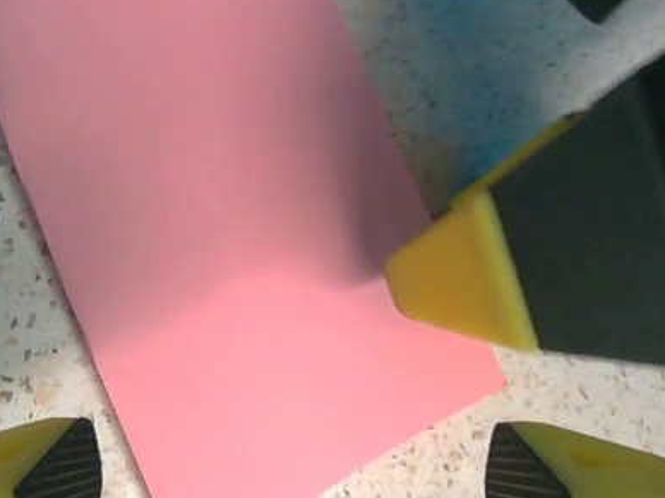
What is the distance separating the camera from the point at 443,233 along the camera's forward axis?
0.148m

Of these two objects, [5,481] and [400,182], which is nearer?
[5,481]

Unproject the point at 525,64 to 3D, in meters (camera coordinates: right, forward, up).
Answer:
(0.068, 0.236, 0.065)

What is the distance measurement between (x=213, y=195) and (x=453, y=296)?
0.061m

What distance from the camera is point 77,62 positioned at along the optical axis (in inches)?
5.54

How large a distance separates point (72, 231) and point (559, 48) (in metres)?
0.191

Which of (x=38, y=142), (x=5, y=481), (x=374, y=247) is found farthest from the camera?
(x=374, y=247)

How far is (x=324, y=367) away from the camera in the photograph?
180 millimetres

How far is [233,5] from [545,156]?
3.37 inches

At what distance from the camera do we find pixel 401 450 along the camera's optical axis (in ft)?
0.642

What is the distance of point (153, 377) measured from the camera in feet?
0.493

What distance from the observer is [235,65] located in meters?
0.165

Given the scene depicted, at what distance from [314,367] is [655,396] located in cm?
17.0

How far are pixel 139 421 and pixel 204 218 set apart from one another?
4.9 cm

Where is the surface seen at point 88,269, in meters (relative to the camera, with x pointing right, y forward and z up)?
(-0.053, 0.141, -0.004)

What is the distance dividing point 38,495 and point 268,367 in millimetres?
98

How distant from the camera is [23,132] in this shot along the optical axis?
13.4 centimetres

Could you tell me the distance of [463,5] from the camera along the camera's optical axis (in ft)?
0.713

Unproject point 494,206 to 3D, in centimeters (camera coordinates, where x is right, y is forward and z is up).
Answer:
(3.3, 13.9, 0.9)

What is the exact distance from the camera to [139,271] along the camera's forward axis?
149 millimetres

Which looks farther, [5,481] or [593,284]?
[593,284]

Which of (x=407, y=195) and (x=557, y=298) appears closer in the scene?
(x=557, y=298)

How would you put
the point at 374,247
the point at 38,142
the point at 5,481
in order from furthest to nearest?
the point at 374,247
the point at 38,142
the point at 5,481
